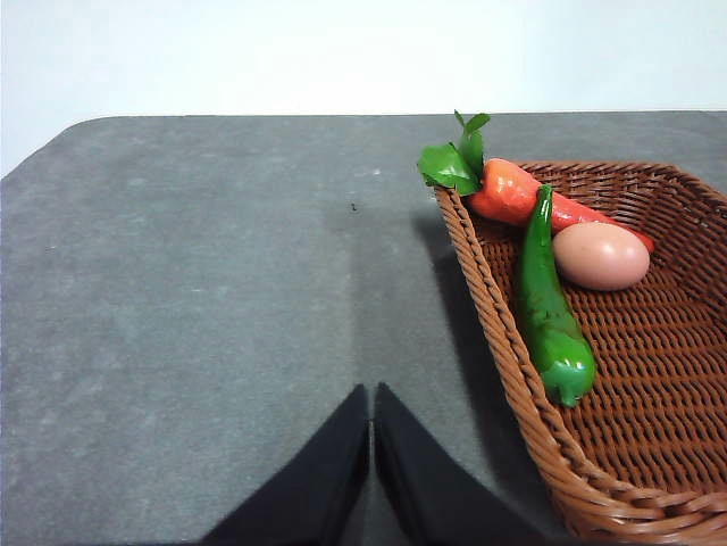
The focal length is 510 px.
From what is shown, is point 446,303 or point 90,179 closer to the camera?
point 446,303

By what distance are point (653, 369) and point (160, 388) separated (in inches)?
10.76

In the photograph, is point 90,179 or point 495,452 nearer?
point 495,452

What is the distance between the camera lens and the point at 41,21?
2.023 ft

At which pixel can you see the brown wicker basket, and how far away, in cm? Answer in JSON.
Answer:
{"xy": [636, 455], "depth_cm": 24.1}

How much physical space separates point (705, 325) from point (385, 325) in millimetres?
197

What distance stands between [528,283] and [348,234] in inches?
6.75

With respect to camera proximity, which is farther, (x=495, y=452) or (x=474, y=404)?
(x=474, y=404)

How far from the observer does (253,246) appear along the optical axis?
41.6cm

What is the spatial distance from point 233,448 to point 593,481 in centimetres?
16.5

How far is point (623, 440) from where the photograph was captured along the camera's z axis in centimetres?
24.8

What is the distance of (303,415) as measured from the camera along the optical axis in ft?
0.89

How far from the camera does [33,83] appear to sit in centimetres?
65.4

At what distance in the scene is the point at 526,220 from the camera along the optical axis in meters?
0.37

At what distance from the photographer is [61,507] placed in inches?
8.93

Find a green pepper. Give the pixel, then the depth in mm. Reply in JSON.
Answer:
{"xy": [551, 313], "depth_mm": 280}

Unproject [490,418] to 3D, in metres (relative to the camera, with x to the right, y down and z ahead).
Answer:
(0.062, 0.076, 0.272)

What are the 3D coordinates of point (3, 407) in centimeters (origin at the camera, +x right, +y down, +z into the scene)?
(-19.5, 7.1, 27.3)

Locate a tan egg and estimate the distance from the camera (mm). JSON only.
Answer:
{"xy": [599, 255], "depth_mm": 327}

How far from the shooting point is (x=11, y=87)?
0.65 m
